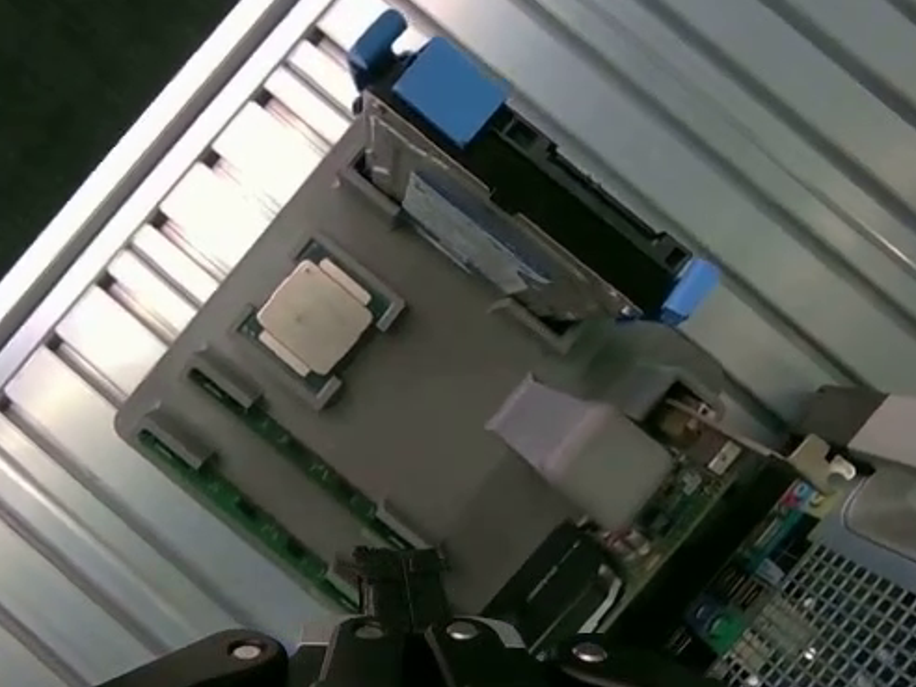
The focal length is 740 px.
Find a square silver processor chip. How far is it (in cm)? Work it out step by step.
Location: (313, 315)
Edges: (274, 290), (346, 352)
Span in pixels = sqrt((346 - 274)**2 + (352 - 290)**2) = 95 px
True span ~ 4.4 cm
Distance = focal length * true span / span in pixels = 740 * 4.4 / 95 = 34.3 cm
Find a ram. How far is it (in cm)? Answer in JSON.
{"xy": [298, 453], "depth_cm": 33.9}
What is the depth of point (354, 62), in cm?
20.7
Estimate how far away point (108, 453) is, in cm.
35.9
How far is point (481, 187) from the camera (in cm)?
20.7
